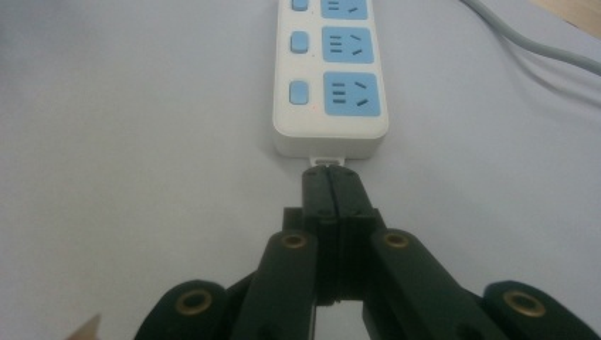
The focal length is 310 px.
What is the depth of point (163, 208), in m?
0.186
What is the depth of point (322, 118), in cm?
18.5
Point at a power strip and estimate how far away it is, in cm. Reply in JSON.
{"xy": [330, 111], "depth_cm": 18.8}
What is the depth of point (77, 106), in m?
0.213
